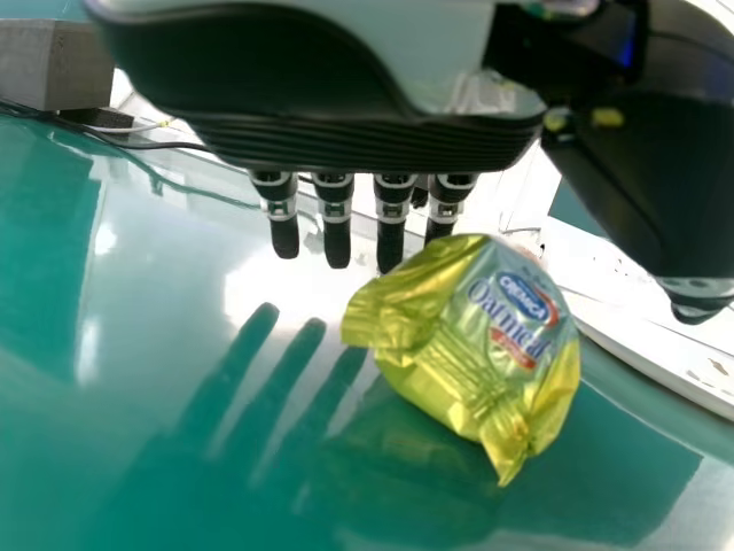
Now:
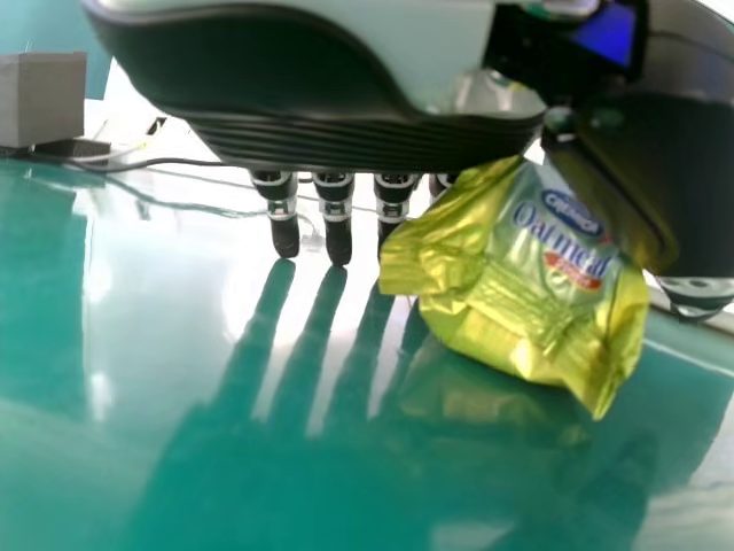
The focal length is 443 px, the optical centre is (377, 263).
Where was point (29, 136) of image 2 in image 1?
[55, 100]
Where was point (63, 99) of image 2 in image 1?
[93, 68]
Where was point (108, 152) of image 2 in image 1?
[130, 125]
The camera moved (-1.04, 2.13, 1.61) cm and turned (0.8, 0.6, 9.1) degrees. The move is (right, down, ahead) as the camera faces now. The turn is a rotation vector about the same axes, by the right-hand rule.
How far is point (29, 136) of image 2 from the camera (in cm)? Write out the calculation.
Match in image 1: (55, 100)
Lens distortion: too large to triangulate
Depth by eye ≈ 38.1 cm
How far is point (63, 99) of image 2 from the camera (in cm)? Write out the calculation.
Match in image 1: (93, 68)
Lens distortion: too large to triangulate
Depth by eye ≈ 40.8 cm
